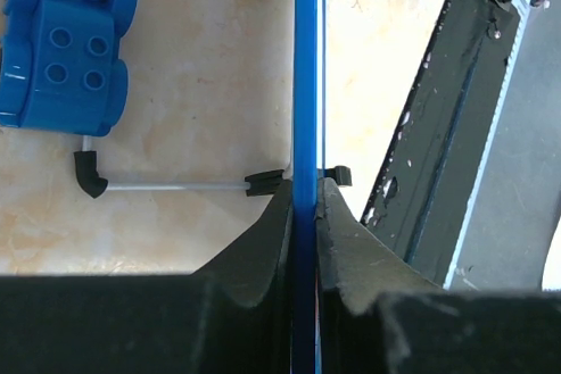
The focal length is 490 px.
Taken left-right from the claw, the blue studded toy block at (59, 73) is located 11.1 centimetres to the left.
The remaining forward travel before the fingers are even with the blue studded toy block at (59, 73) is 7.8 centimetres.
